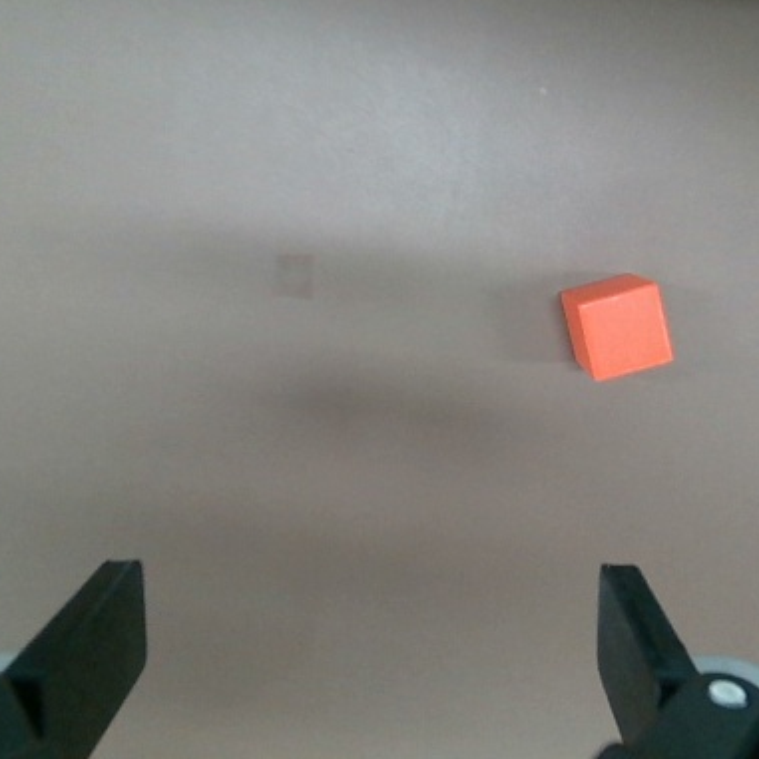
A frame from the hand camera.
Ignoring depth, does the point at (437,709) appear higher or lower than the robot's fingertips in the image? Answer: In the image, the point at (437,709) appears lower than the robot's fingertips.
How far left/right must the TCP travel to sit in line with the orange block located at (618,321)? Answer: Best guess: 0.13 m right.
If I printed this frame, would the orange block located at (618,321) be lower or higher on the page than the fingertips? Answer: The orange block located at (618,321) is higher in the frame.
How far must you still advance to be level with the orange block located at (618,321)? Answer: The orange block located at (618,321) is 0.29 m ahead.
